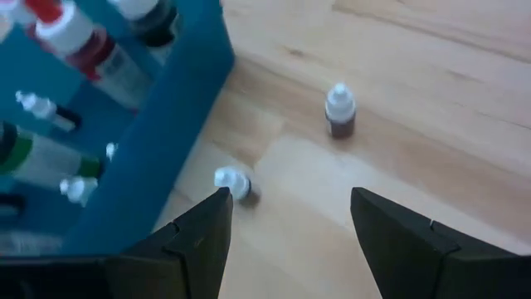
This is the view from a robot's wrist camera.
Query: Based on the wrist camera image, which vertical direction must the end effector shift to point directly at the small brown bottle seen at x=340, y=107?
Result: Looks like up.
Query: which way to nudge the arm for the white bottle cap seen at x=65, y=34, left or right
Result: My answer: left.
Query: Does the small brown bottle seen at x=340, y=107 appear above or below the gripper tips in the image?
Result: In the image, the small brown bottle seen at x=340, y=107 is above the gripper tips.
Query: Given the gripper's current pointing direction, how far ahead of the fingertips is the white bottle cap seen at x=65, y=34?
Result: About 7.4 cm.
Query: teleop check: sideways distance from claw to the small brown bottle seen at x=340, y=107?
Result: Close to 3.3 cm right.
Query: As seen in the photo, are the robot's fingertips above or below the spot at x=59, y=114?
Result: In the photo, the robot's fingertips are below the spot at x=59, y=114.
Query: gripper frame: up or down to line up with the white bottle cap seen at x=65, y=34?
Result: Move the gripper up.
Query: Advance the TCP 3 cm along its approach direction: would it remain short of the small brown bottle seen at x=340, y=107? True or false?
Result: True.
